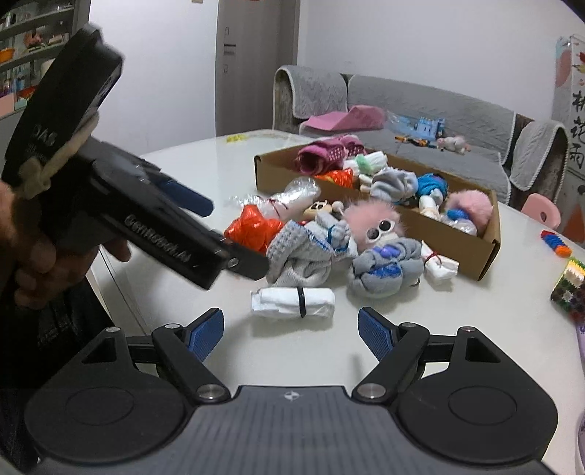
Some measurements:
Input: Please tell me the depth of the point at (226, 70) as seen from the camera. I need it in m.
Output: 1.56 m
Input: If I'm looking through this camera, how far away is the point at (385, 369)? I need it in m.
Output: 0.07 m
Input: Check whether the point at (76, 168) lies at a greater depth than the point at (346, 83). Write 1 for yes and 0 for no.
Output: 0
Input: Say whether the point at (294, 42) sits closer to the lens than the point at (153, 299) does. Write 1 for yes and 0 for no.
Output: 0
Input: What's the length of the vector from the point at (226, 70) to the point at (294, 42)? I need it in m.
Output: 0.66 m
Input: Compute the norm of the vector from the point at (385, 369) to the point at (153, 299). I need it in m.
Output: 0.20 m
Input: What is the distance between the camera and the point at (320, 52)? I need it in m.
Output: 1.75 m
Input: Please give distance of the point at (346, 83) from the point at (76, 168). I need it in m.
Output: 2.00 m
